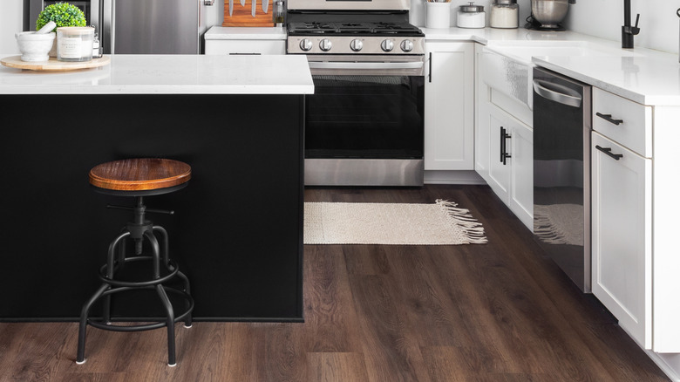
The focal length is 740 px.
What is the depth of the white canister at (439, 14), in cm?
491.8
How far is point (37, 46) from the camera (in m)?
2.549
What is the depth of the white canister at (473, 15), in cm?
485.9
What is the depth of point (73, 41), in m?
2.559
